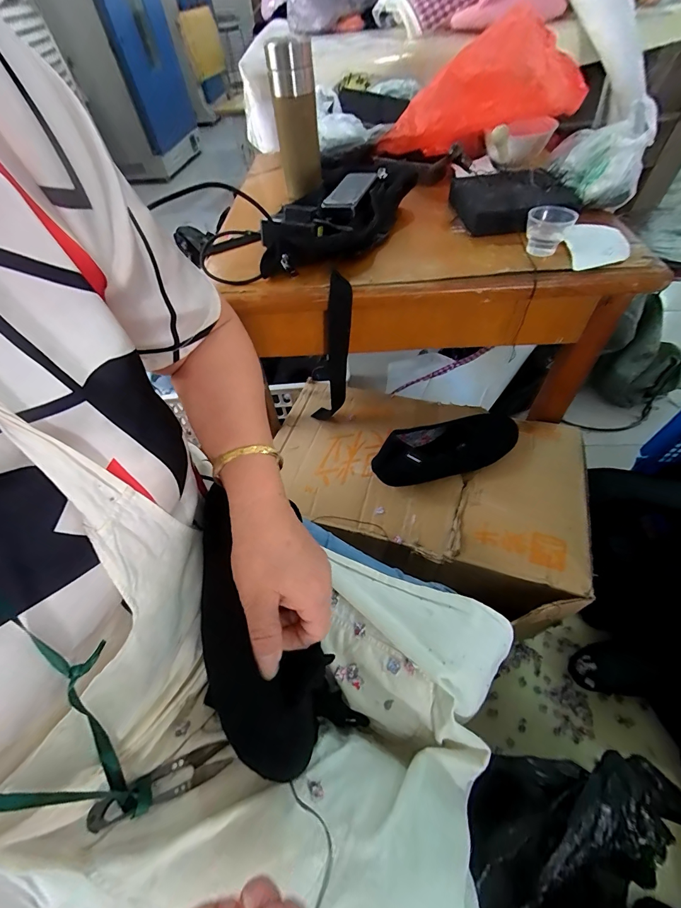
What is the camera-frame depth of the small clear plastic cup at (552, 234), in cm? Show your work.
Edge pixels: (526, 223), (576, 223)
Physical size across the view ≈ 6.5 cm
Size in the image = 576 - 526 = 50 px
Focal length ≈ 360 px
Depth = focal length · physical size / size in the image = 360 · 6.5 / 50 = 46.8 cm
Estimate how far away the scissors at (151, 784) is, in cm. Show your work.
Edge pixels: (86, 819), (232, 758)
Physical size across the view ≈ 12.8 cm
Size in the image = √((232 - 86)² + (819 - 758)²) = 158 px
Depth = focal length · physical size / size in the image = 360 · 12.8 / 158 = 29.2 cm
